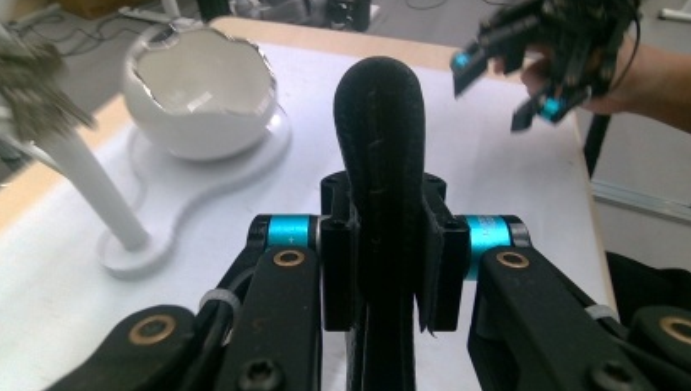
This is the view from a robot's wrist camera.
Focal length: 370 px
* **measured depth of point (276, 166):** 37.5 cm.
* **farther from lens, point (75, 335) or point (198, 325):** Point (75, 335).
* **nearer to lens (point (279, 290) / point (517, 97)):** Point (279, 290).
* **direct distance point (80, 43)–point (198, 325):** 239.1 cm.
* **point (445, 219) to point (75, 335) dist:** 29.4 cm.
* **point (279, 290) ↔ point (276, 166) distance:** 31.7 cm.
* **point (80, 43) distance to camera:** 187.9 cm.
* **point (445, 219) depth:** 8.5 cm.
